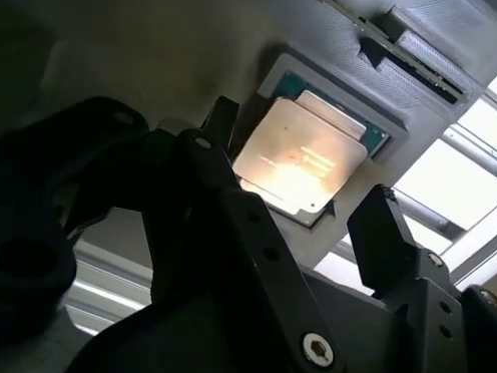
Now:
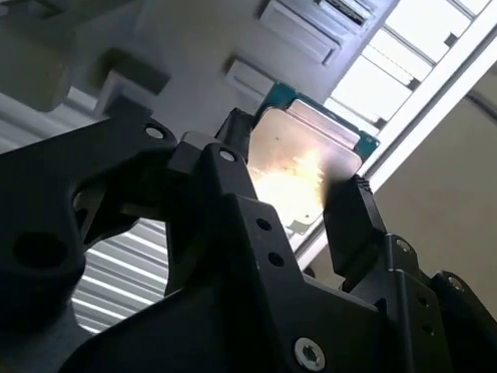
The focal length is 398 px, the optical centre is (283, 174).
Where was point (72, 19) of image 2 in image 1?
out of view
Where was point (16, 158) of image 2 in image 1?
on the gripper
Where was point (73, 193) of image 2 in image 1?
on the gripper
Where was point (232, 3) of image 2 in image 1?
[211, 57]
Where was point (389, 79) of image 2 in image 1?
[479, 172]
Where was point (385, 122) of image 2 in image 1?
[464, 232]
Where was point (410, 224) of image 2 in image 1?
hidden
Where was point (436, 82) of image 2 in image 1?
out of view
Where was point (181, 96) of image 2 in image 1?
hidden
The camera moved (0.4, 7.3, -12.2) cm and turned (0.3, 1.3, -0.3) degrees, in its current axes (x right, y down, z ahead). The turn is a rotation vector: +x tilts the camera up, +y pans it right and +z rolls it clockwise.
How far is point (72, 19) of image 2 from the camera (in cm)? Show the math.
Match in image 1: out of view, so can't triangulate
Depth by eye ≈ 17.5 cm
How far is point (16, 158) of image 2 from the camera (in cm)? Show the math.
Match in image 1: it moves with the camera, so can't triangulate
Depth by eye ≈ 7.4 cm
